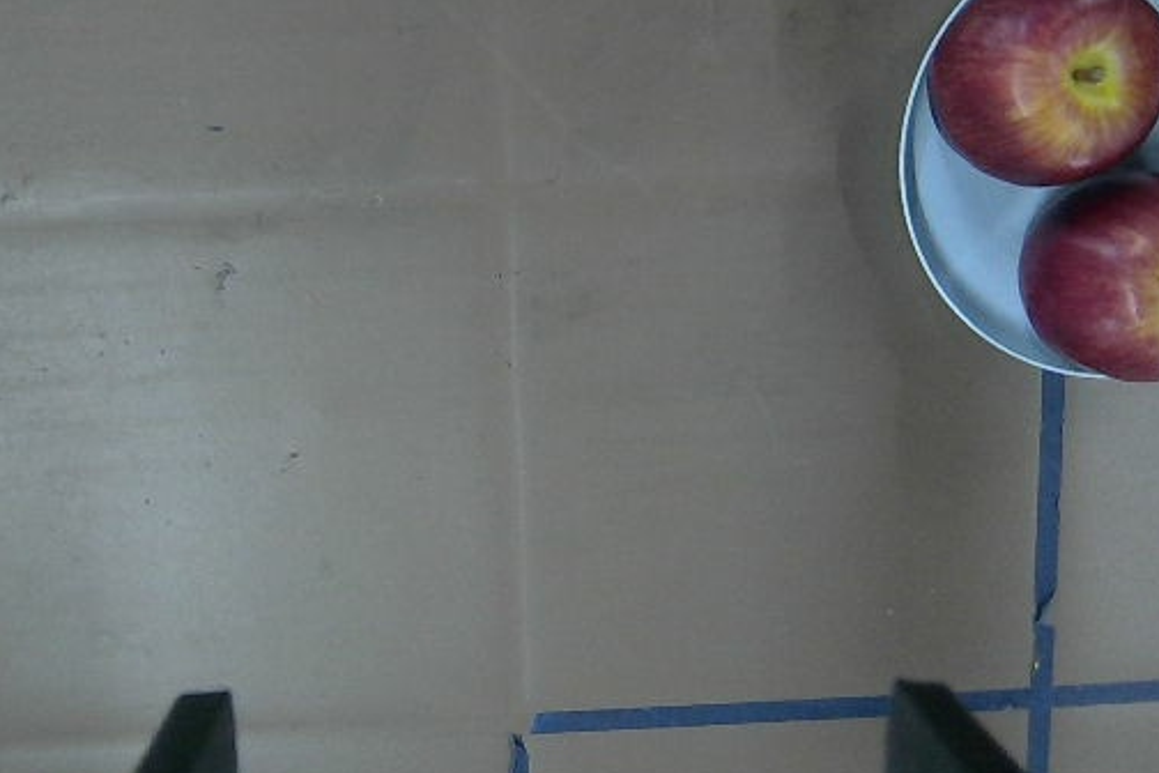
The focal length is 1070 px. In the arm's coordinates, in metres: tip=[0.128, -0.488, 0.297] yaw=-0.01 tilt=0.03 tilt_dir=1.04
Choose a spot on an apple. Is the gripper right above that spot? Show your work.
Apple: at (1052, 67)
Spot straight below the gripper: (499, 411)
Gap right in the picture ~ 0.191 m
Gap up in the picture ~ 0.129 m
Picture right, in the arm's axes = (cos(yaw), sin(yaw)) = (cos(-0.01), sin(-0.01)) = (1.000, -0.010)
Picture up, in the arm's axes = (-sin(yaw), cos(yaw)) = (0.010, 1.000)
Move = gap right * picture right + gap up * picture up = 0.191 * (1.000, -0.010) + 0.129 * (0.010, 1.000) = (0.192, 0.127) m
Target = tip + move = (0.128, -0.488) + (0.192, 0.127) = (0.320, -0.361) m
Distance to move = sqrt(0.192**2 + 0.127**2) = 0.230 m
Lined up (within 0.02 m)? 0.230 >= 0.02, so no
